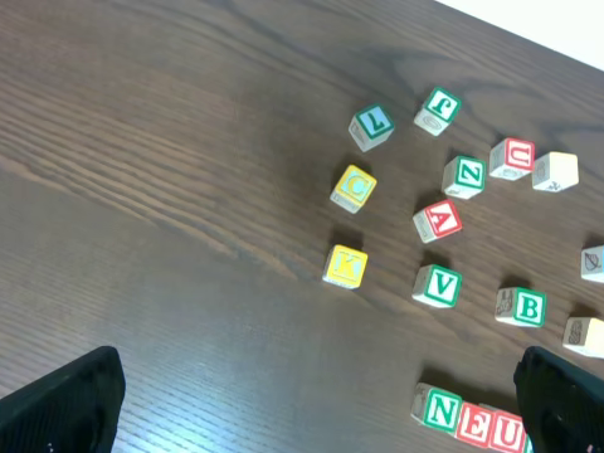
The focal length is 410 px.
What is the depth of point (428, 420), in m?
0.34
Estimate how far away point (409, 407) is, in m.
0.36
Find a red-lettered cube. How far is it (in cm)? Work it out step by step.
Position in the image: (437, 222)
Opposite edges: (416, 228), (457, 213)
Apparent size = sqrt((457 - 416)**2 + (228 - 213)**2) = 44 px
Actual size ~ 4.0 cm
Depth = focal length * actual size / apparent size = 410 * 4.0 / 44 = 37.3 cm
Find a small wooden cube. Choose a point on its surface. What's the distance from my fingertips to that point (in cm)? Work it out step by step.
Where the fingertips would meet: at (312, 371), depth ~ 9.5 cm
Small wooden cube: at (592, 335), depth ~ 36.8 cm
Ahead = object depth - fingertip depth = 36.8 - 9.5 = 27.3 cm
Right of the fingertips ~ 25.1 cm
Down from the fingertips ~ 6.5 cm
Distance = sqrt(ahead**2 + right**2 + down**2) = sqrt(27.3**2 + 25.1**2 + 6.5**2) = 37.7 cm
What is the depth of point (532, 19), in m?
0.44
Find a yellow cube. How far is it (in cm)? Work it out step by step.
Position in the image: (345, 266)
Opposite edges: (328, 261), (363, 272)
Apparent size = sqrt((363 - 328)**2 + (272 - 261)**2) = 37 px
Actual size ~ 3.2 cm
Depth = focal length * actual size / apparent size = 410 * 3.2 / 37 = 35.5 cm
